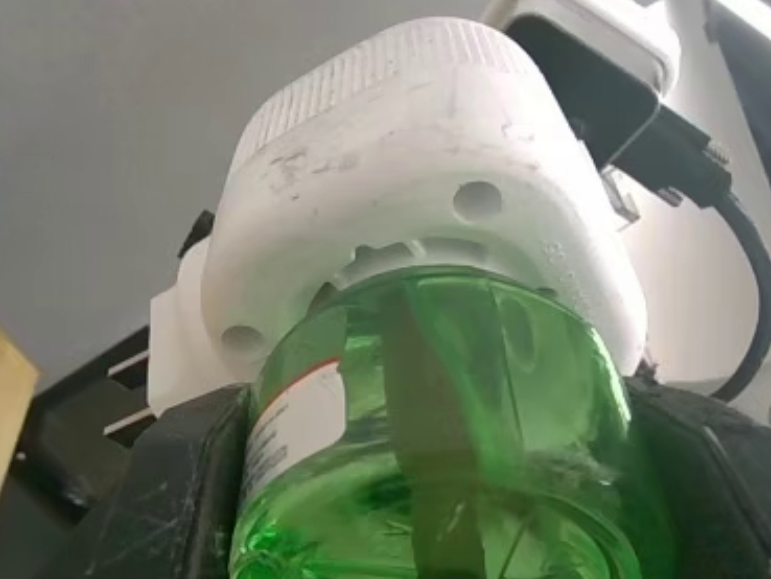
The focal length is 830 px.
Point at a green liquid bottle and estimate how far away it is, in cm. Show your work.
Location: (454, 540)
Edge pixels: (245, 488), (657, 488)
Apparent size = 657 - 245 = 412 px
True size ≈ 3.8 cm
Depth = focal length × true size / apparent size = 830 × 3.8 / 412 = 7.7 cm
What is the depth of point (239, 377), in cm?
11.0
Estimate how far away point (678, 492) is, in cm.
7.7
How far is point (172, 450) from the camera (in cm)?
7.7
